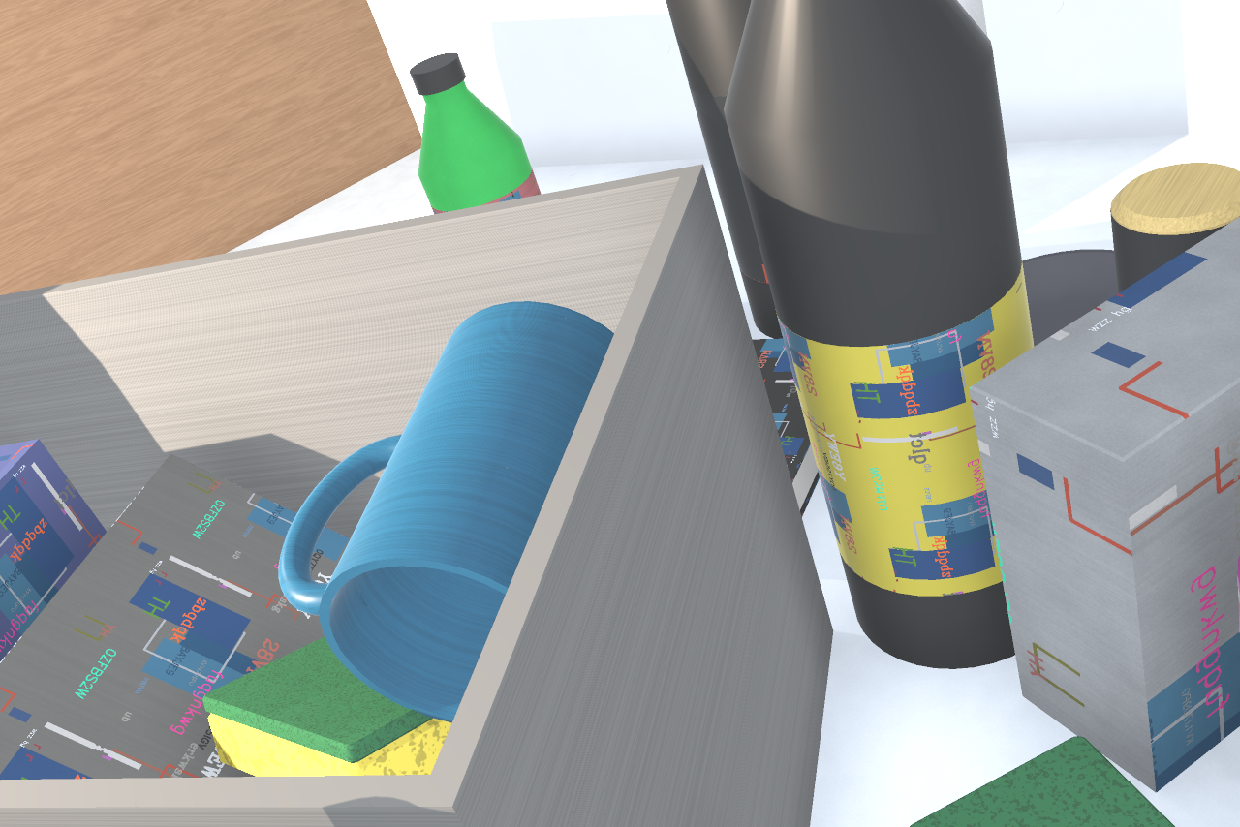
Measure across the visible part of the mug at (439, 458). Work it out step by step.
Physical size: about 12.6 cm
Opposite edges: (351, 671), (505, 303)
Apparent size = sqrt((505 - 351)^2 + (671 - 303)^2) = 399 px
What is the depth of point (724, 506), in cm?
39.8
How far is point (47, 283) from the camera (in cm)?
310.1
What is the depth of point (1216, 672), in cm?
41.8
